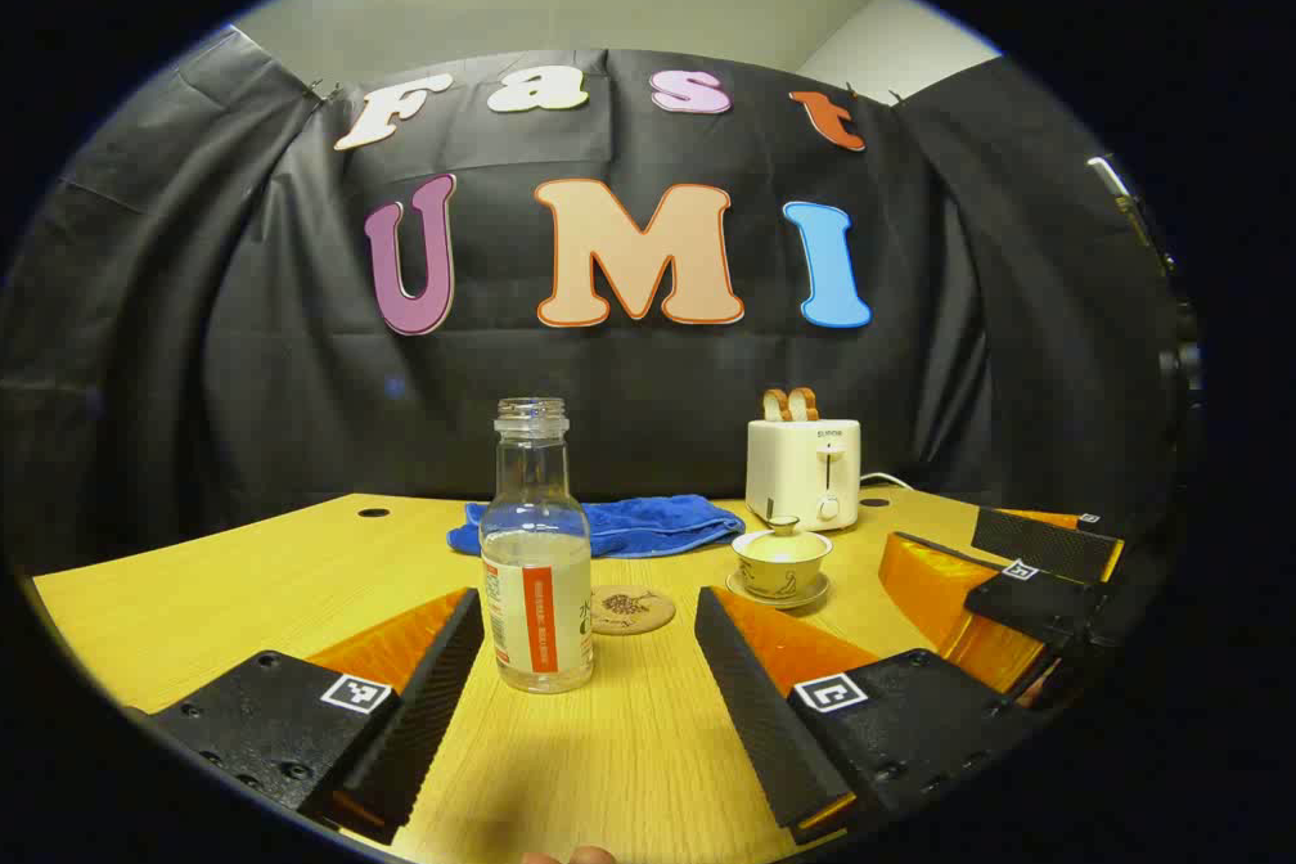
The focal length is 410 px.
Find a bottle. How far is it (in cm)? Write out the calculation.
Location: (535, 527)
Edge pixels: (480, 547), (590, 542)
Apparent size = √((590 − 480)² + (547 − 542)²) = 110 px
Physical size ≈ 5.5 cm
Depth = focal length × physical size ÷ apparent size = 410 × 5.5 ÷ 110 = 20.5 cm
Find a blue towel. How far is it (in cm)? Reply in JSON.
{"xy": [644, 527], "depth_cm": 47.8}
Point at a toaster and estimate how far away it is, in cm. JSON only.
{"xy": [804, 450], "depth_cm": 45.8}
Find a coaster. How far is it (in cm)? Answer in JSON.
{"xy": [633, 611], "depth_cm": 29.9}
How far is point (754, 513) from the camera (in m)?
0.611
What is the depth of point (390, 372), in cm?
67.6
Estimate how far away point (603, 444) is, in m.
0.666
